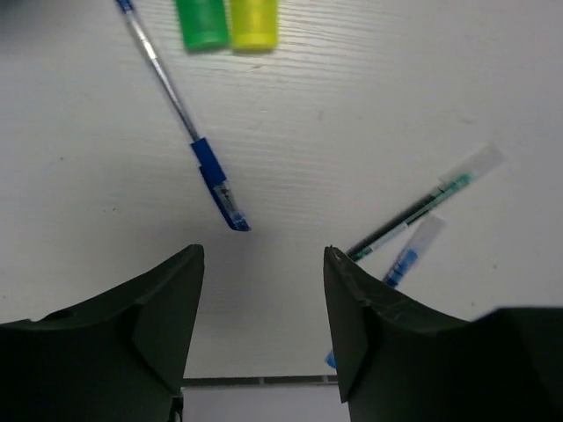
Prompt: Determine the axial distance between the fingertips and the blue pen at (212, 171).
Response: approximately 7.4 centimeters

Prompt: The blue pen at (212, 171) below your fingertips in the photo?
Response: no

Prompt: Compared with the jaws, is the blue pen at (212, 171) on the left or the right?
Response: left

